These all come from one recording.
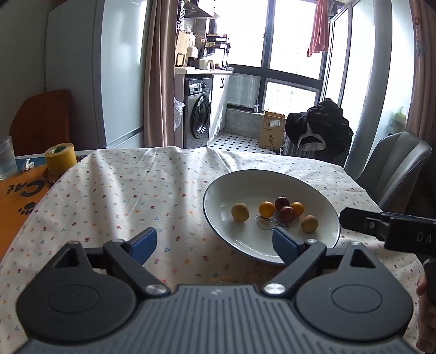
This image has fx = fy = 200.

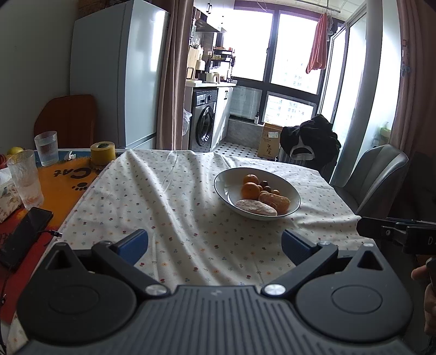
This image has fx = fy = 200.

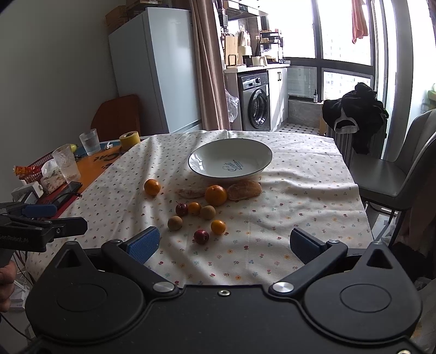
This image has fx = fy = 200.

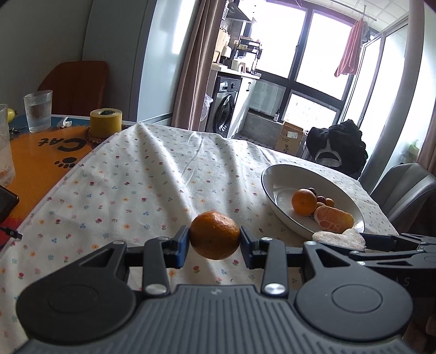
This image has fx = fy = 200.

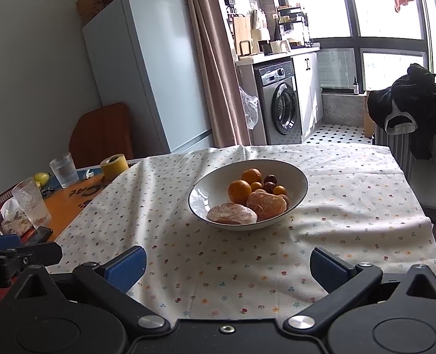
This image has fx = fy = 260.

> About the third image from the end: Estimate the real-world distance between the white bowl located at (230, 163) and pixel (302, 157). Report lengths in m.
About 0.198 meters, straight-line.
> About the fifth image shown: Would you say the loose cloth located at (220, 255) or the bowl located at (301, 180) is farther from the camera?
The bowl is further away.
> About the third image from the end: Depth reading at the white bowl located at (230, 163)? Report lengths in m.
0.531 meters, roughly.
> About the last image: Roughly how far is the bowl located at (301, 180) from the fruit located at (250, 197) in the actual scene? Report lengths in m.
The distance is about 0.095 meters.
